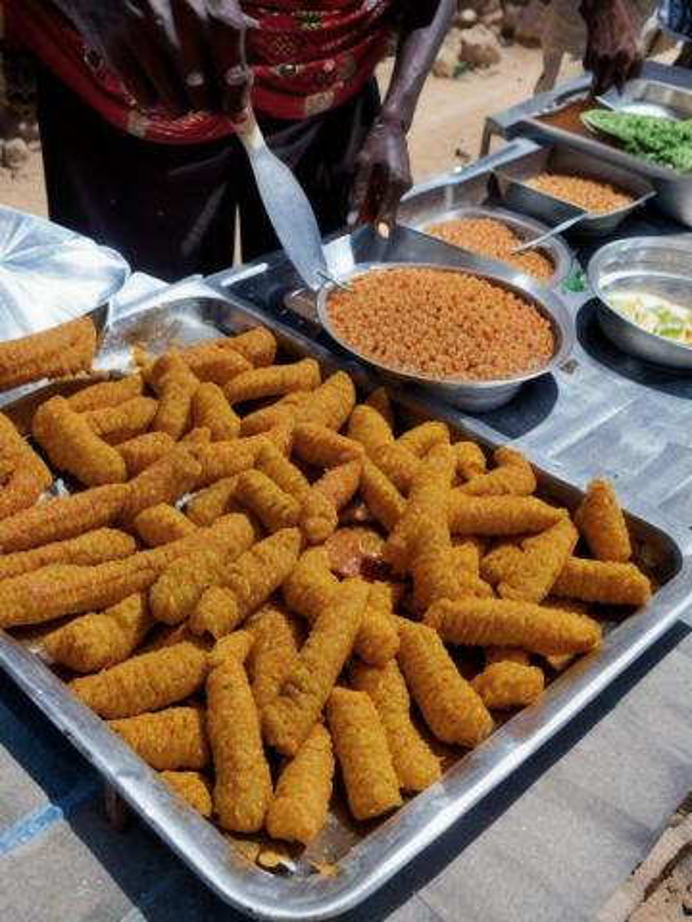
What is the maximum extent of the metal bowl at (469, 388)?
I'd say 0.24m.
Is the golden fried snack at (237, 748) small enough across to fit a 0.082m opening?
Yes
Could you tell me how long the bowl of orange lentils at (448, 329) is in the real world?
Roughly 0.25m at its longest.
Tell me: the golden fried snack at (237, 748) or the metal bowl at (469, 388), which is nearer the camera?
The golden fried snack is nearer.
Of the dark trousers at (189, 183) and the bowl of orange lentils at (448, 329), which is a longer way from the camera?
The dark trousers lies farther out.
